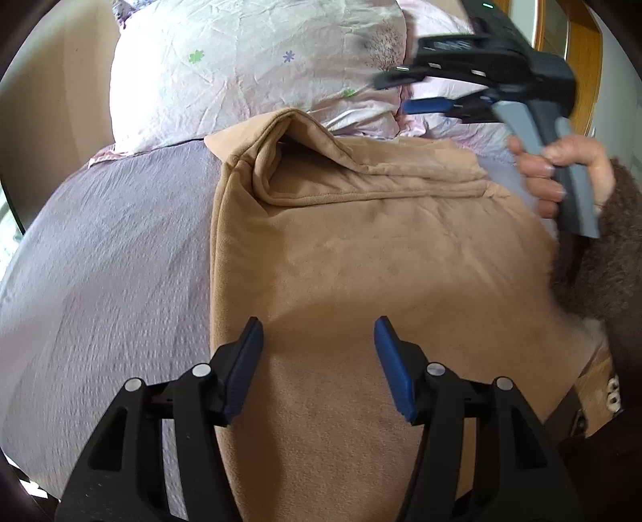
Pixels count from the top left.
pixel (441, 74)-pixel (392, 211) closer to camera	pixel (441, 74)
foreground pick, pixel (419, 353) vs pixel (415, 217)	pixel (419, 353)
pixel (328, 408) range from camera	4 inches
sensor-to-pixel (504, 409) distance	2 inches
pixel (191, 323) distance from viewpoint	5 inches
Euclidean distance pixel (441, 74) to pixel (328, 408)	9 inches
